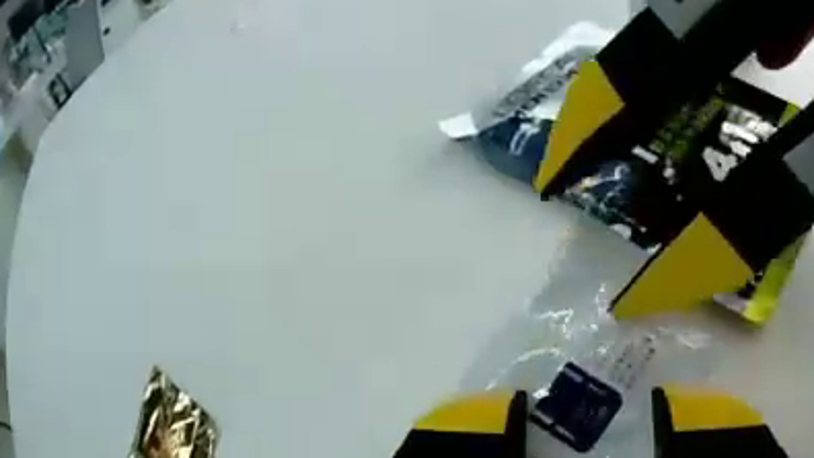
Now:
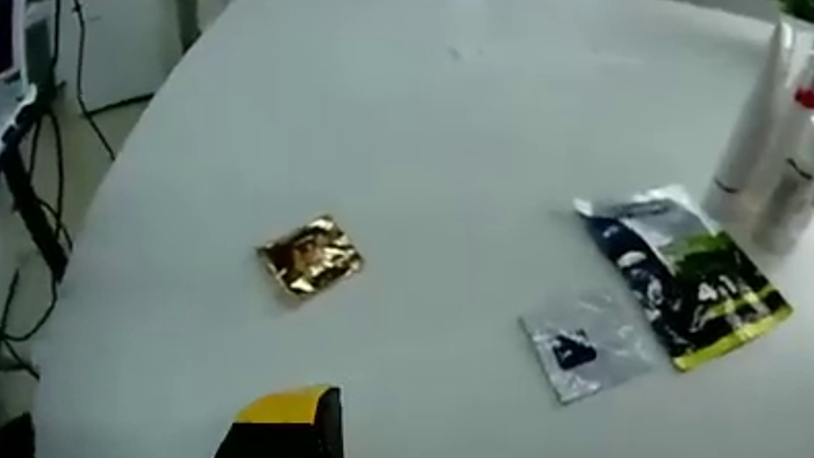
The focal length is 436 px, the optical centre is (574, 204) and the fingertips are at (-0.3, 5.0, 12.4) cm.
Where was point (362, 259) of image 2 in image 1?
[212, 419]
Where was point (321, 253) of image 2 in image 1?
[173, 436]
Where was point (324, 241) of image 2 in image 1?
[168, 414]
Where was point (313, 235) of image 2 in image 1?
[155, 411]
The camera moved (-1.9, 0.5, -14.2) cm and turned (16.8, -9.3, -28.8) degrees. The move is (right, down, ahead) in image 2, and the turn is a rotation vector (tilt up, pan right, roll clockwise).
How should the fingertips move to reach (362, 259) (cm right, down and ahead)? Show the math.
Same point in image 1: (212, 419)
Lens distortion: too large to triangulate
Estimated depth ≈ 26.1 cm
Right of the camera ≈ -13.9 cm
Down from the camera ≈ 3.7 cm
Offset = (right, down, depth) - fingertips = (-13.9, 3.7, 26.1) - (-0.3, 5.0, 12.4) = (-13.6, -1.3, 13.7) cm
Would the fingertips close on that exact spot? no
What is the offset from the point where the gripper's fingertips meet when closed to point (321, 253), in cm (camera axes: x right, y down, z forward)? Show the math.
Same point in image 1: (173, 436)
Lens distortion: too large to triangulate
Estimated depth ≈ 25.5 cm
Right of the camera ≈ -16.9 cm
Down from the camera ≈ 3.3 cm
Offset = (right, down, depth) - fingertips = (-16.9, 3.3, 25.5) - (-0.3, 5.0, 12.4) = (-16.6, -1.7, 13.1) cm
Would the fingertips close on that exact spot? no
